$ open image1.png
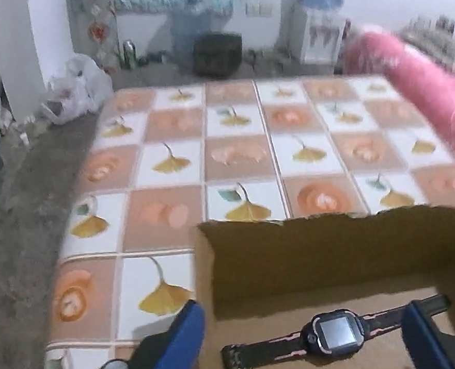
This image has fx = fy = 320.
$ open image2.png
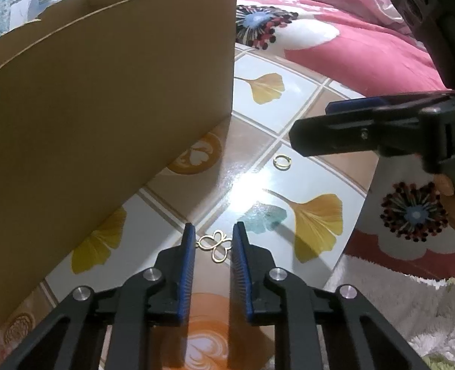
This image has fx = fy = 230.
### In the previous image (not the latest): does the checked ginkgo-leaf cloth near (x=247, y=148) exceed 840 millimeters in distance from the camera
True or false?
False.

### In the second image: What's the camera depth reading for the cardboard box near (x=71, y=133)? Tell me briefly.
About 78 millimeters from the camera.

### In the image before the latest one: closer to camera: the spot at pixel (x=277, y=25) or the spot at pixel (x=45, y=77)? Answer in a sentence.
The spot at pixel (x=45, y=77) is the nearer one.

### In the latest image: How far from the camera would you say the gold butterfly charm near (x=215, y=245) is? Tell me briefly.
126 millimeters from the camera.

